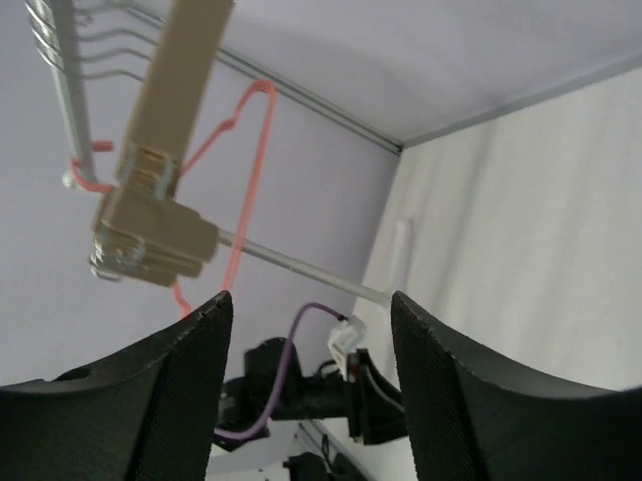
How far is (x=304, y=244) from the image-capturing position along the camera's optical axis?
3.242ft

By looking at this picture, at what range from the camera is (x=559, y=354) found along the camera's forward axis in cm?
48.6

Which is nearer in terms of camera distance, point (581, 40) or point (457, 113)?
point (581, 40)

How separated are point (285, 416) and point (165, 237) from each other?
372 millimetres

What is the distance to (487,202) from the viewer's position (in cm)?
69.2

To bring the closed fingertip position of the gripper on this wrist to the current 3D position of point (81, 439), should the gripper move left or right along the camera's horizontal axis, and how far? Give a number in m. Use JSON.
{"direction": "left", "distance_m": 0.030}

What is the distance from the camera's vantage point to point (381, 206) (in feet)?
3.517

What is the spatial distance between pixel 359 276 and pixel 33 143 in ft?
2.556

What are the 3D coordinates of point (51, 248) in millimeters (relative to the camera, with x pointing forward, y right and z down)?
(776, -537, 8)

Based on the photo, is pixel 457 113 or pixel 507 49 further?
pixel 457 113

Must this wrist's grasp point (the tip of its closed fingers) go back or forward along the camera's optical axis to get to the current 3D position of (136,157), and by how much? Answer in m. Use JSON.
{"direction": "forward", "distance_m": 0.066}

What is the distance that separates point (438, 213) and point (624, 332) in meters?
0.414

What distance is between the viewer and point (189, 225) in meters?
0.226

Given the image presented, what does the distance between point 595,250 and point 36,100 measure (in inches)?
38.77

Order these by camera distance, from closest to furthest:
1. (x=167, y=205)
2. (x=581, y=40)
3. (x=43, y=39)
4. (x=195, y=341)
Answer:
(x=195, y=341)
(x=167, y=205)
(x=43, y=39)
(x=581, y=40)

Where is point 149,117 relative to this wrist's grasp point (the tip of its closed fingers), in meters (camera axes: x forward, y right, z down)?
(0.071, -0.093, -0.091)

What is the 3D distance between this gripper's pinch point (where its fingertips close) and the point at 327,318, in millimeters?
887

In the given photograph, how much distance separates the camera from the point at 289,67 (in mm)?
876

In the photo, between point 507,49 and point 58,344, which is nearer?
point 507,49

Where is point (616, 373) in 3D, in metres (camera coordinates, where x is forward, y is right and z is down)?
(0.424, 0.323, 0.142)

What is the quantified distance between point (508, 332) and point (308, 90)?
693 mm

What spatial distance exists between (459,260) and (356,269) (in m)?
0.381

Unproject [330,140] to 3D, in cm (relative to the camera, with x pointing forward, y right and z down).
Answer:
(100.8, 2.5, -26.4)

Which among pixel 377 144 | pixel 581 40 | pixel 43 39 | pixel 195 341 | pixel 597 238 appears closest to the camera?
pixel 195 341

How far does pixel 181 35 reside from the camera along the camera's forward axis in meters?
0.225

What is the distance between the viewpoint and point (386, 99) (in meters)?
0.872

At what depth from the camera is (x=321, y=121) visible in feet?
3.268
